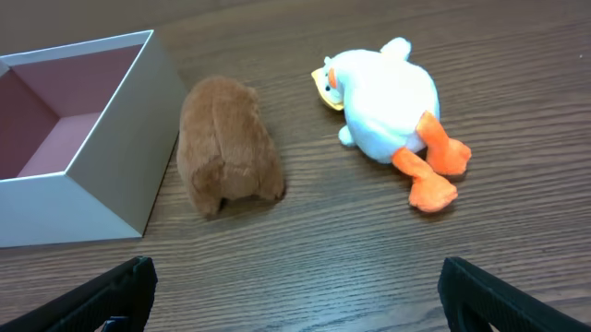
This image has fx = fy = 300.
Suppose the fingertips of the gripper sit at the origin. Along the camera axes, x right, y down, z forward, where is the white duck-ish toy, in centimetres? (6.2, -9.7, 13.8)
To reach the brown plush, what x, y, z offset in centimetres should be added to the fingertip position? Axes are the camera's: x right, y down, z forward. (-4.5, -3.6, 11.8)
